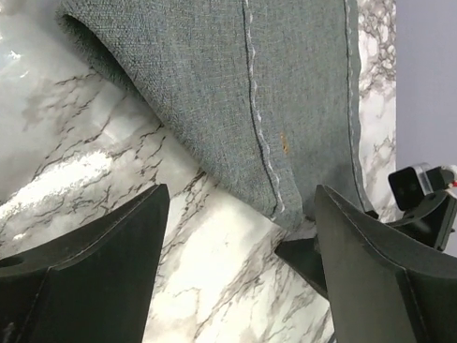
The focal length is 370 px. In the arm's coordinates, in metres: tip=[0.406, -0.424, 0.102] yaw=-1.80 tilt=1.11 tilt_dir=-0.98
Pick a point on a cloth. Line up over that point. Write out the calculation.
Cloth: pixel (221, 18)
Going straight down, the gripper lands at: (126, 168)
Error right in the image ≈ 0.070 m
Error up in the image ≈ 0.086 m
Image right, in the arm's axes = (cos(yaw), sin(yaw)) = (cos(-1.80), sin(-1.80)) = (-0.227, -0.974)
Image up, in the arm's axes = (-sin(yaw), cos(yaw)) = (0.974, -0.227)
Move = error right * image right + error up * image up = 0.070 * (-0.227, -0.974) + 0.086 * (0.974, -0.227) = (0.068, -0.088) m
Goal = tip + move = (0.406, -0.424) + (0.068, -0.088) = (0.474, -0.512) m
Distance to move = sqrt(0.068^2 + (-0.088)^2) = 0.111 m
Lined up to begin with (within 0.02 m)? 0.111 >= 0.02, so no
